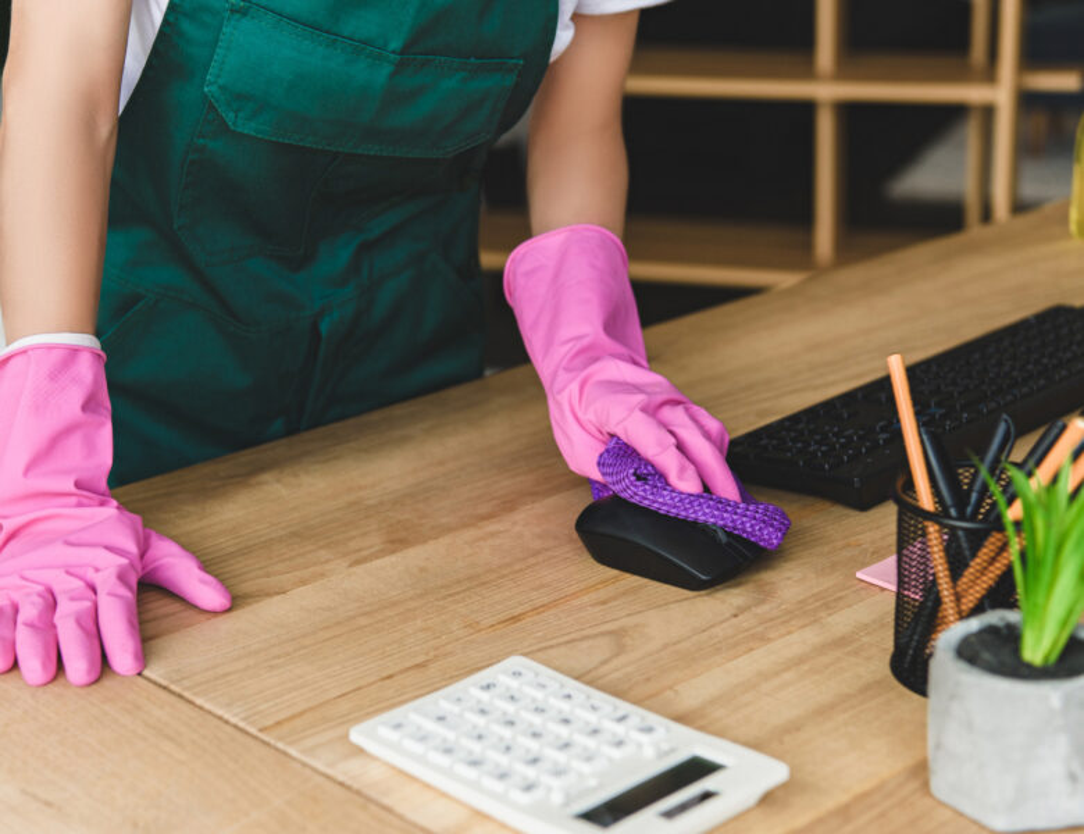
**Question:** the depth at the surface at (0, 234)?
A. 1.209 meters B. 0.688 meters
**Answer:** A

**Question:** What's the distance to the pink rubber glove at pixel (605, 362) from the camera position?
A. 1.312 meters B. 0.184 meters C. 0.682 meters D. 0.355 meters
**Answer:** A

**Question:** What's the camera depth reading for the purple microfiber cloth?
A. 3.938 meters B. 2.142 meters C. 0.633 meters D. 1.165 meters
**Answer:** D

**Question:** What depth would a depth sensor at the camera report for the white calculator?
A. 0.957 meters B. 3.705 meters C. 1.883 meters D. 0.486 meters
**Answer:** A

**Question:** what is distance between the white calculator at pixel (567, 756) and the surface at (552, 521)
A. 0.600 meters B. 0.305 meters
**Answer:** B

**Question:** Could you estimate how far the pen at pixel (922, 484) is from the camera?
A. 0.522 meters B. 1.036 meters C. 0.133 meters D. 0.263 meters
**Answer:** B

